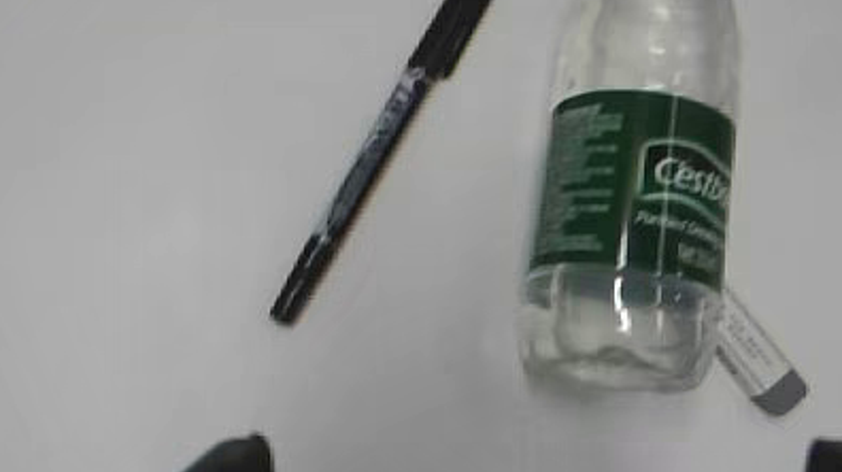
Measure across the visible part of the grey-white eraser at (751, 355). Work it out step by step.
Actual size ≈ 1.7 cm
Edge pixels: (730, 372), (770, 341)
Apparent size = √((770 − 730)² + (372 − 341)²) = 51 px
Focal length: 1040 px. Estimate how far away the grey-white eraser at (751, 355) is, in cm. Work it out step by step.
Distance = focal length × actual size ÷ apparent size = 1040 × 1.7 ÷ 51 = 34.7 cm
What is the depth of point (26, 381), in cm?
31.3
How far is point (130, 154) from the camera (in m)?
0.334
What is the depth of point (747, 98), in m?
0.375
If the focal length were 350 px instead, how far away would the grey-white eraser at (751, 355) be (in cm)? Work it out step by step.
Distance = focal length × actual size ÷ apparent size = 350 × 1.7 ÷ 51 = 11.7 cm
